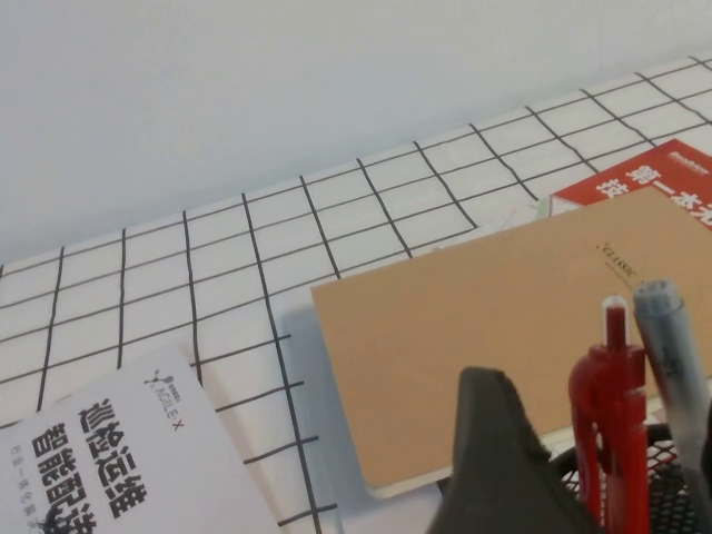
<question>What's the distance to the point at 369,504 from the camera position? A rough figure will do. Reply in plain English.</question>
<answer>The point at 369,504 appears at a camera distance of 30 centimeters.</answer>
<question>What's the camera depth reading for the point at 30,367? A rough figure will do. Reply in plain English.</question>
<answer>The camera's distance to the point at 30,367 comes out to 42 centimeters.</answer>
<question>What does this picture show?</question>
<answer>It shows a tan notebook and some printed booklets lying on a white gridded surface, with a red pen-like object and a grey one standing in the foreground.</answer>
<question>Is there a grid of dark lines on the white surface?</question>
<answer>Yes, the white surface is marked with a grid of dark lines.</answer>
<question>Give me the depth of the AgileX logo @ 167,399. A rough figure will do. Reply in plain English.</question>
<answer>Looking through the camera, the AgileX logo @ 167,399 is about 37 centimeters away.</answer>
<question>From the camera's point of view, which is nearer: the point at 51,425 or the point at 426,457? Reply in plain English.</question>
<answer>In this photo, of the point at 51,425 and the point at 426,457, the one closer to the camera is the point at 426,457.</answer>
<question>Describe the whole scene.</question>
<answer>A white surface with dark grid lines sits against a plain pale wall. On it are a white printed sheet or booklet with Chinese text on the left, a tan notebook in the middle, and a red printed item partly behind the notebook. In the foreground are a blurry dark gripper finger and red and grey pen-like objects near some black mesh.</answer>
